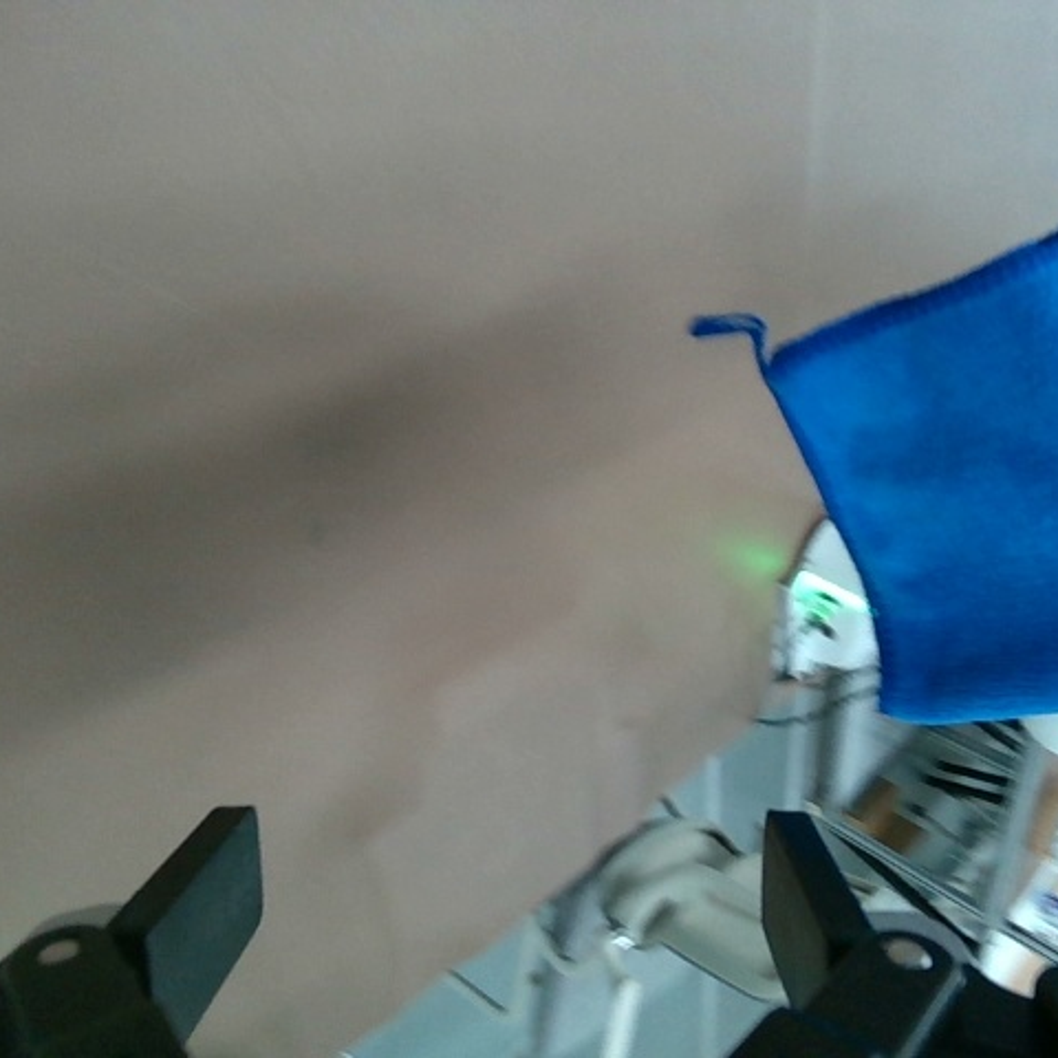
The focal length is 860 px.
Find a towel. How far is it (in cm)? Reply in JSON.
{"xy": [1010, 435], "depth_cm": 27.4}
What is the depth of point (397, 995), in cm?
80.7
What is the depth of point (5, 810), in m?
0.502
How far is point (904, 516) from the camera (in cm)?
29.1
